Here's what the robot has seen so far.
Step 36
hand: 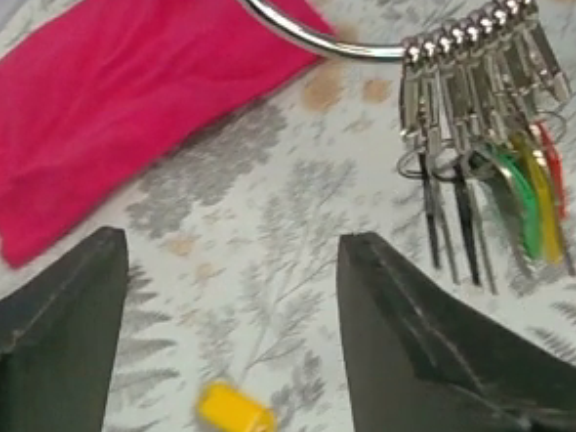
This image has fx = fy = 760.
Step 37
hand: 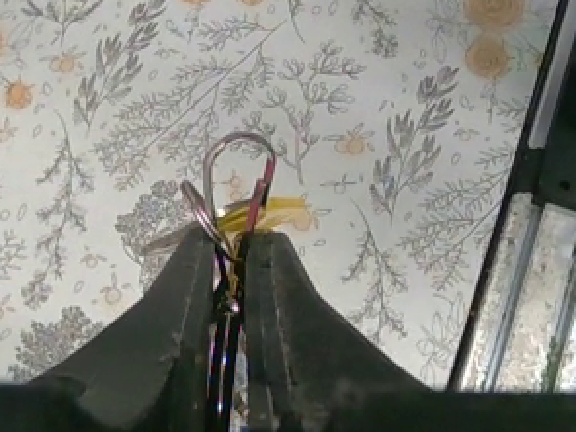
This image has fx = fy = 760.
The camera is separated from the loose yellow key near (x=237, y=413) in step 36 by 428 mm.
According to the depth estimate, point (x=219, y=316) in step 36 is 467 mm from the camera.
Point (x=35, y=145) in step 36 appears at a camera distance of 556 mm.
